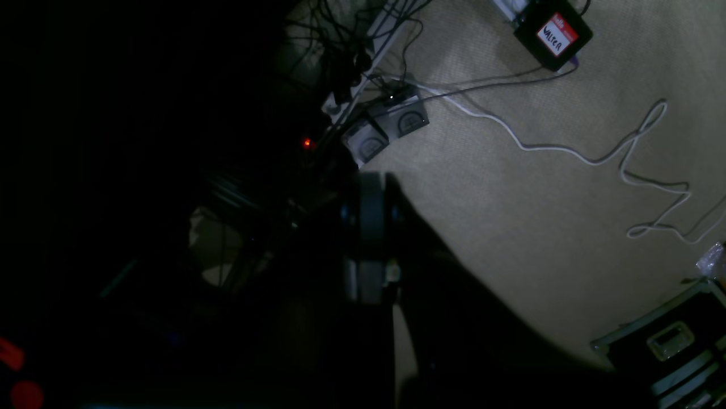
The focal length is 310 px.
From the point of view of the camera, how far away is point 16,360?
0.582 ft

